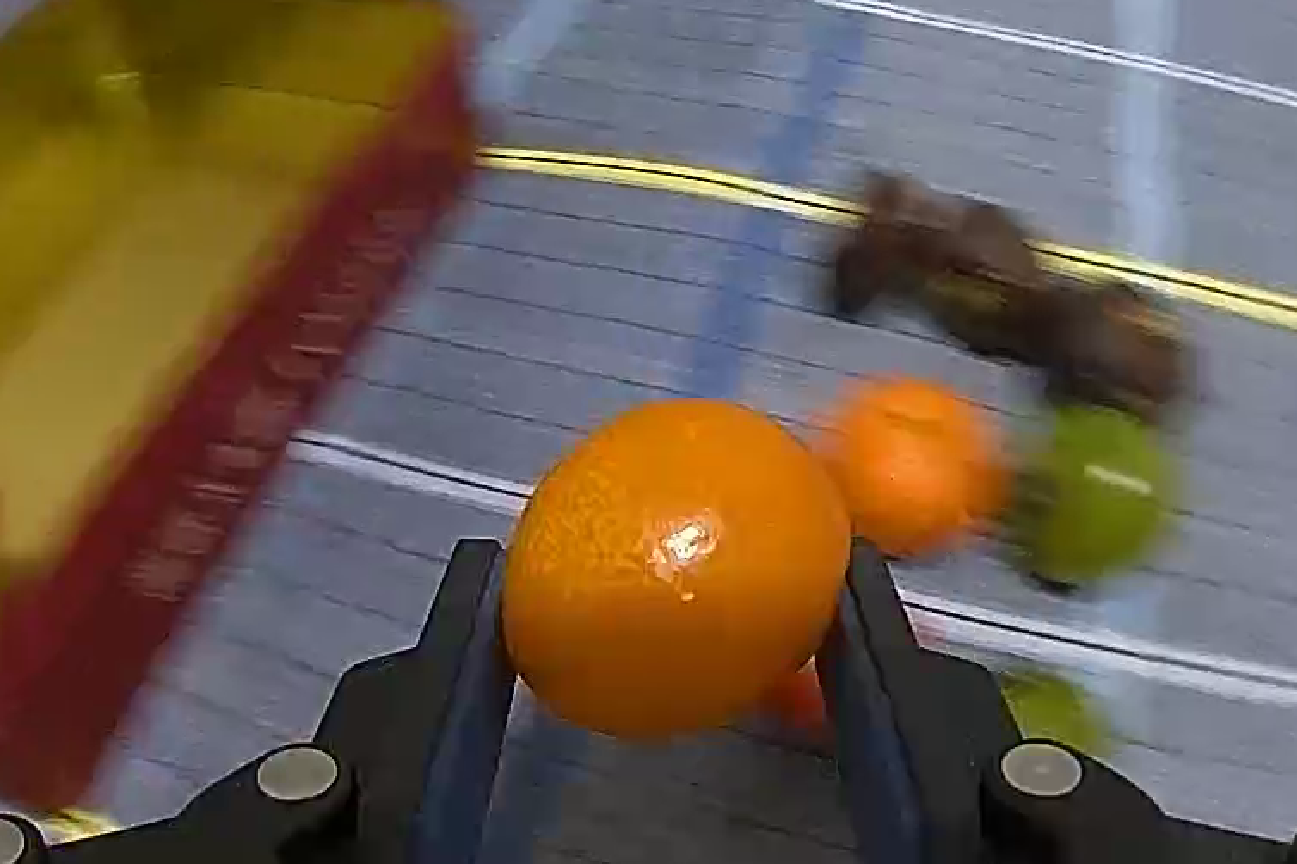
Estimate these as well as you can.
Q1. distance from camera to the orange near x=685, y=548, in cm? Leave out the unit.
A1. 9.9

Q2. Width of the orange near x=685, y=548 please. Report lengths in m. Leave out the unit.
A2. 0.038

